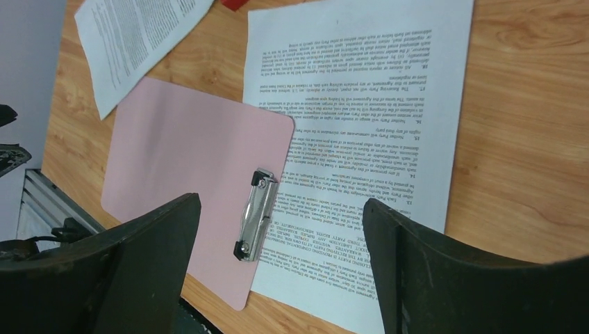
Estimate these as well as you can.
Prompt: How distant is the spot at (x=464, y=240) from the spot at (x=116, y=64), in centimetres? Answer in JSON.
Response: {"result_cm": 50.3}

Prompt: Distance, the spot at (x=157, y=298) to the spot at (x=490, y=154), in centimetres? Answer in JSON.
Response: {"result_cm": 22.3}

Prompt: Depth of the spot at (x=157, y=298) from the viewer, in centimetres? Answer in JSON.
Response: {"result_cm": 10.1}

